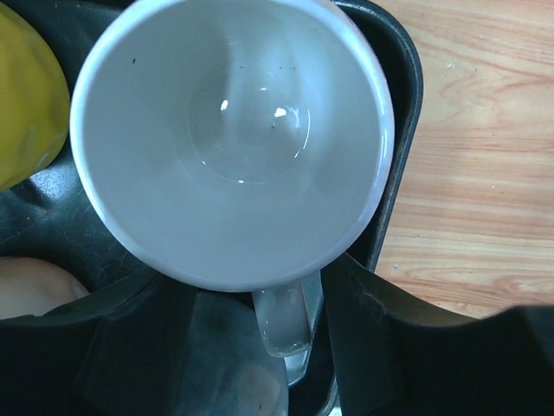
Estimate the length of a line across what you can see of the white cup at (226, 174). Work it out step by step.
Real size ≈ 7.9 cm
Edges: (151, 266), (351, 22)
Apparent size = √((351 - 151)² + (266 - 22)²) = 315 px
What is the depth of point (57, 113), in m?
0.141
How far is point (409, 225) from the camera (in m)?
0.184
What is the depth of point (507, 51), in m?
0.155
